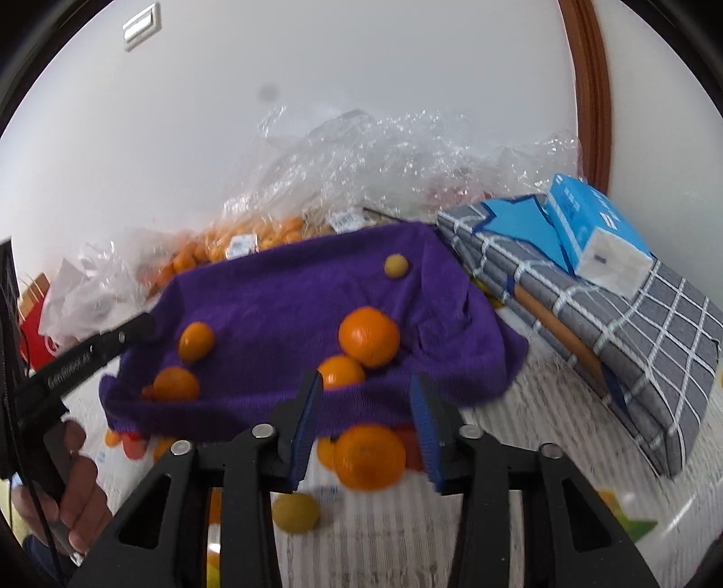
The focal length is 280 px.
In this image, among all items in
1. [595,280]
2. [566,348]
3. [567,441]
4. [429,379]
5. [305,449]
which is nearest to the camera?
[305,449]

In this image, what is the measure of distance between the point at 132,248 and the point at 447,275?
15.83 inches

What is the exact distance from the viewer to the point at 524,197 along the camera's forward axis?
12.07 inches

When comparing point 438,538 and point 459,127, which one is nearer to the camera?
point 438,538

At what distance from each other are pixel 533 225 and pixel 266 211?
364mm

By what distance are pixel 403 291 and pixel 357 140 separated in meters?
0.26

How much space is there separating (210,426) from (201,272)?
22.2 centimetres

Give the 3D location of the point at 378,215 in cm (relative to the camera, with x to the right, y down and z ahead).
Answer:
(1.5, -11.8, 34.0)

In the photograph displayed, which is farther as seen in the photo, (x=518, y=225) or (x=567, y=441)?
(x=518, y=225)

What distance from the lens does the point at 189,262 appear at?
383 millimetres

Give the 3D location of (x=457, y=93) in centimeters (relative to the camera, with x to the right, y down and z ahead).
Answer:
(14.6, -34.7, 33.4)

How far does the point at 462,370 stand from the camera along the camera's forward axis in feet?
0.49

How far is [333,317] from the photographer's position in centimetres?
25.0

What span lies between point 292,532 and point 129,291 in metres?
0.40

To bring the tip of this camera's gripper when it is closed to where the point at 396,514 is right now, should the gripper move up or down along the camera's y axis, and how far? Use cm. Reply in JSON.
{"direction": "down", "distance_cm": 7.8}

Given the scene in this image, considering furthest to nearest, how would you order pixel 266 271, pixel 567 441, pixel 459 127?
pixel 459 127
pixel 266 271
pixel 567 441

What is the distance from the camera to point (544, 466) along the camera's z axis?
0.186 feet

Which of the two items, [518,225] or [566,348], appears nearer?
[566,348]

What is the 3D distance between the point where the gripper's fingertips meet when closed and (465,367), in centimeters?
6.0

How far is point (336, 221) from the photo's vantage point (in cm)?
34.2

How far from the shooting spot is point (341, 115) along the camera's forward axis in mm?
355

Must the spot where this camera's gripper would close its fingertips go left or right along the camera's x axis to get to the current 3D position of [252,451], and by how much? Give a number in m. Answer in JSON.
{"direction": "left", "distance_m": 0.032}

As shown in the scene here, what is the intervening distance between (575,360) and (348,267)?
24.3 centimetres

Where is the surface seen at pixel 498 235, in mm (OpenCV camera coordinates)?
(123, -68, 233)

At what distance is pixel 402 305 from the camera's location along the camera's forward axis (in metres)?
0.24

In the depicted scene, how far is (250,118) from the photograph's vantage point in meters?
0.34

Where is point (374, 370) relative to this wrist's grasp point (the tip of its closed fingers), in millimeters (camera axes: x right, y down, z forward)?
(4, 7, 64)
